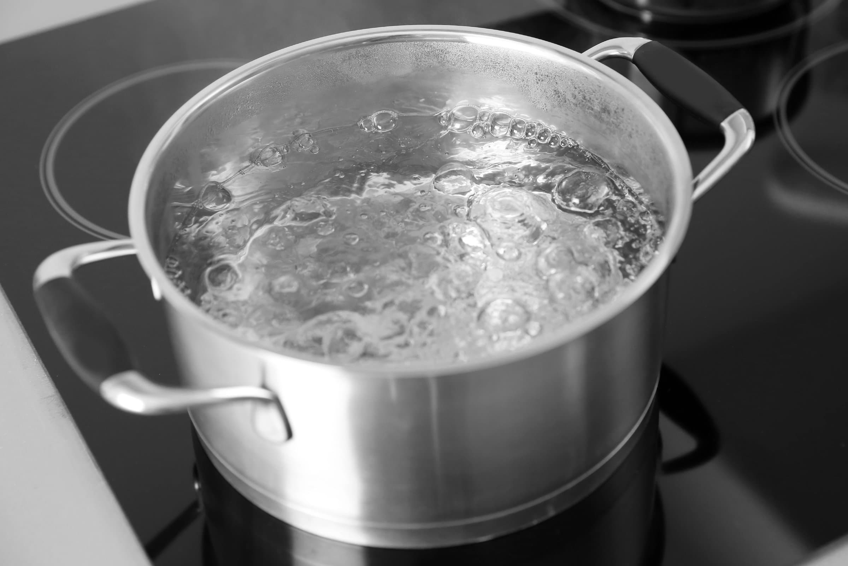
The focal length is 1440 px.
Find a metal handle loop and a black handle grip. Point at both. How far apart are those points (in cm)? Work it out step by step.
Metal handle loop: at (109, 349), depth ≈ 57.8 cm
Black handle grip: at (81, 331), depth ≈ 58.7 cm
Gap across the image ≈ 1.5 cm
Depth gap = 58.7 − 57.8 = 0.9 cm
Total distance = √(gap across the image² + depth gap²) = √(1.5² + 0.9²) = 1.7 cm
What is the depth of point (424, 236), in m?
0.689
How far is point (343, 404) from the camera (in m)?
0.557
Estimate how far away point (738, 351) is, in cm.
70.1
